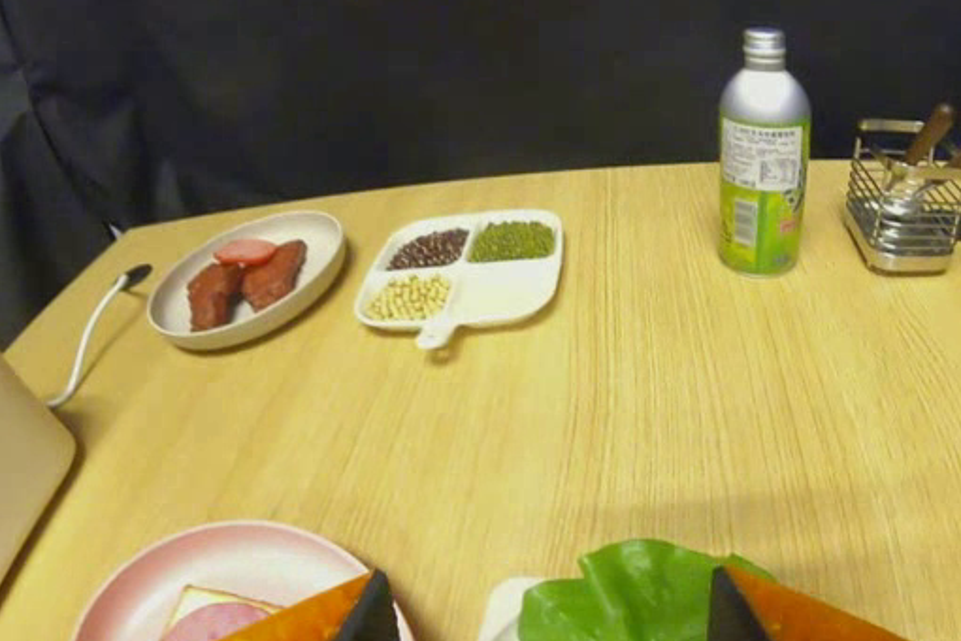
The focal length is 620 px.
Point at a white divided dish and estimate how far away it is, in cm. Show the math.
Location: (462, 274)
Edges: (354, 307), (564, 245)
Apparent size = √((564 − 354)² + (307 − 245)²) = 219 px
Physical size ≈ 17.3 cm
Distance = focal length × physical size / apparent size = 620 × 17.3 / 219 = 49.0 cm
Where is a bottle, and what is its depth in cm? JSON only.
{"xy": [764, 159], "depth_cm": 36.6}
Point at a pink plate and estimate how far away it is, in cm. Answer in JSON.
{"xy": [238, 572], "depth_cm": 27.0}
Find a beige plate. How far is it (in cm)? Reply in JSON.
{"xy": [247, 279], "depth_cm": 51.5}
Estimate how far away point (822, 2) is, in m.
0.529
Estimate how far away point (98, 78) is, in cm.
76.4
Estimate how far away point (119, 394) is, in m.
0.437
